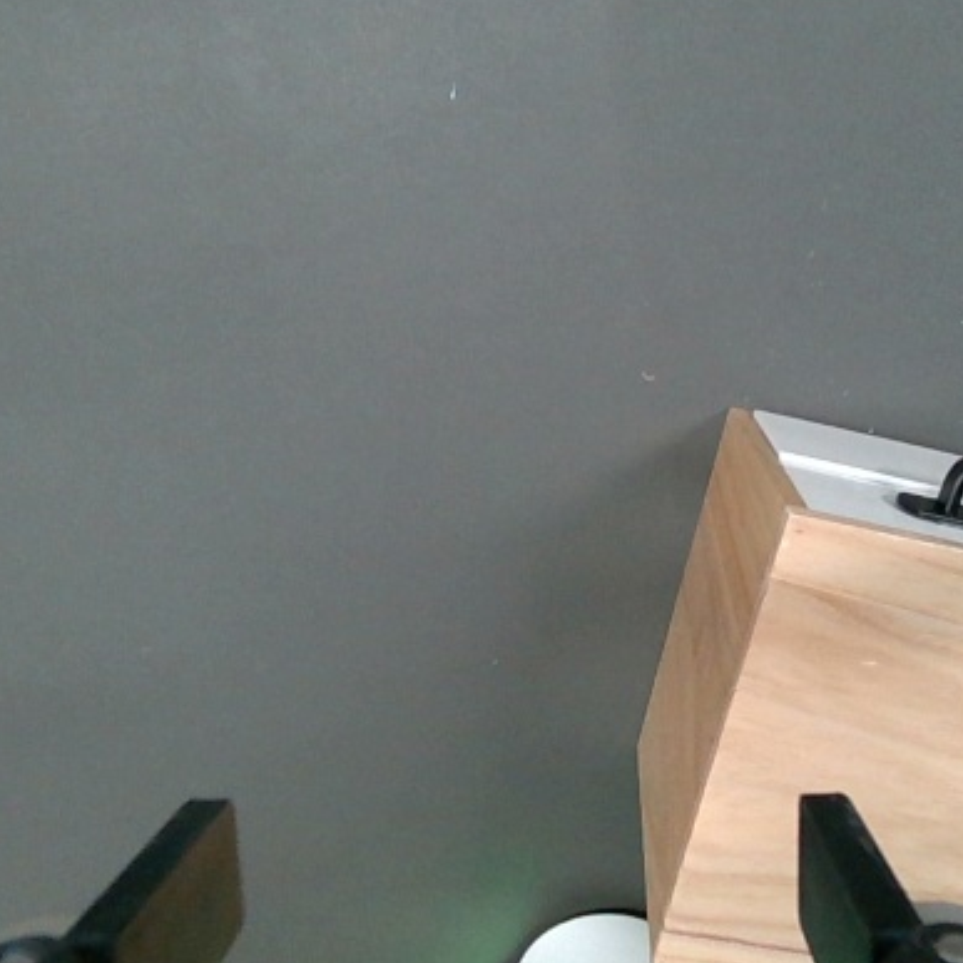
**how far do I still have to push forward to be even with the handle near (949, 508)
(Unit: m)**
0.305 m

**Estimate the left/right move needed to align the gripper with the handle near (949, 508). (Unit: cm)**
18.7 cm right

